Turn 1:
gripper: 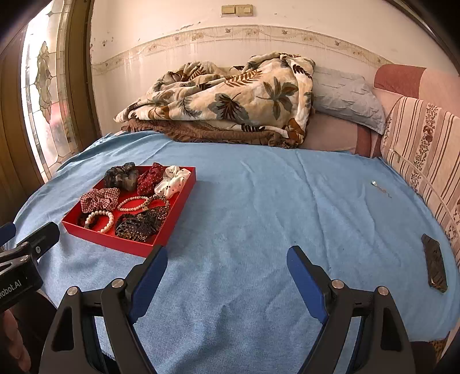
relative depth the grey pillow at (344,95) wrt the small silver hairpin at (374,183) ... 8.8 centimetres
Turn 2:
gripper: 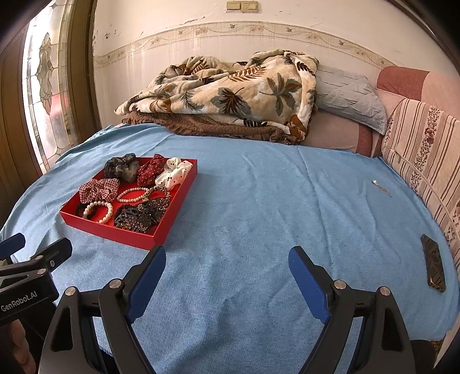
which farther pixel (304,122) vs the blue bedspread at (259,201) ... pixel (304,122)
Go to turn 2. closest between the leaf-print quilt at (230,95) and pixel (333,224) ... pixel (333,224)
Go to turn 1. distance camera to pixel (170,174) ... 39.0 centimetres
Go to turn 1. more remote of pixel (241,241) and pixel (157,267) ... pixel (241,241)
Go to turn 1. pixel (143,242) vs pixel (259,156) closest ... pixel (143,242)
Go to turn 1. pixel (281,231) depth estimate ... 29.1 centimetres
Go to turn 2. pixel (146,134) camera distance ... 63.4 centimetres
